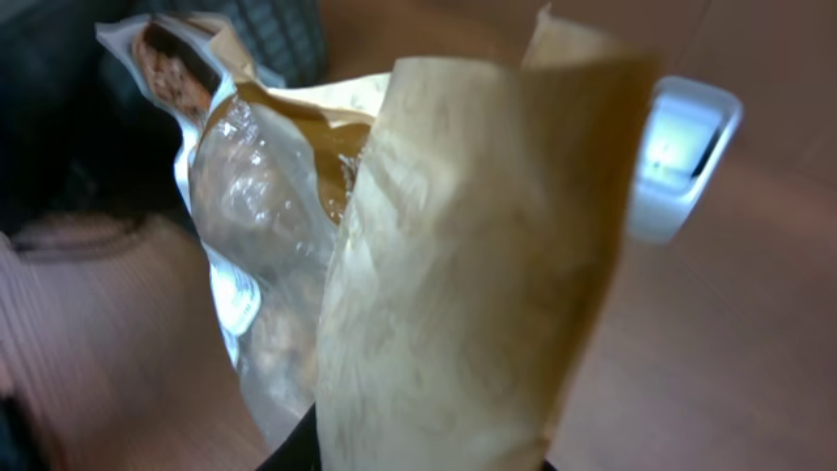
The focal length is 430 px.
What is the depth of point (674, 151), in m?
0.391
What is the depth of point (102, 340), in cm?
47.9
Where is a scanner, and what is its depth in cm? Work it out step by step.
Pixel: (680, 157)
Opposite edges: (663, 242), (703, 84)
Size in pixels = √((703 - 663)² + (242 - 84)²) = 163 px
Real size ≈ 15.5 cm
Distance from the camera = focal length · real size / size in pixels = 430 · 15.5 / 163 = 40.9 cm
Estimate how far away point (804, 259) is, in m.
0.398
